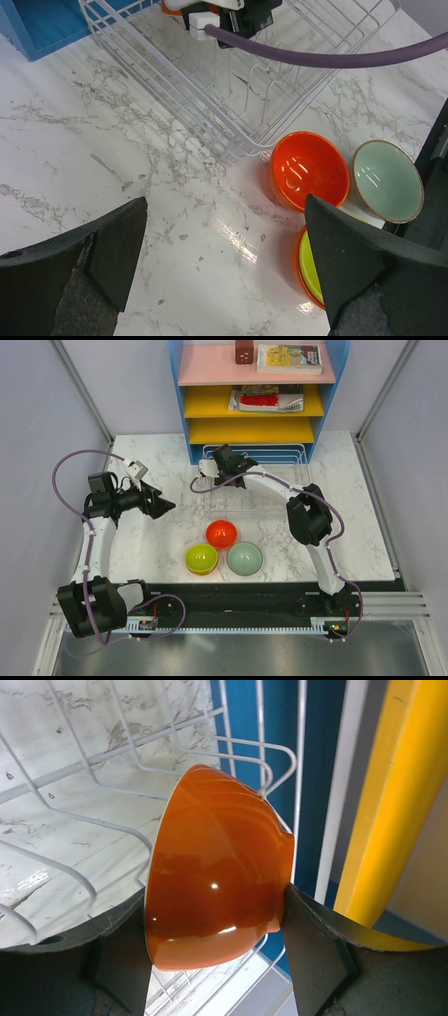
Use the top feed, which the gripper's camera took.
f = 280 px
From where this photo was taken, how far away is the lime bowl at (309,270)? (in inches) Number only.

11.9

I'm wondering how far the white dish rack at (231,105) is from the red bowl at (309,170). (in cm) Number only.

15.0

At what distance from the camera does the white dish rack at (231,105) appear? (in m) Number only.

0.415

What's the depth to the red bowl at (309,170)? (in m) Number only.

0.388

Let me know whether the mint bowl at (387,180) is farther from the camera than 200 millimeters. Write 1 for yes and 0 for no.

1

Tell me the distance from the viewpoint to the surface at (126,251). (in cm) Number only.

11.9

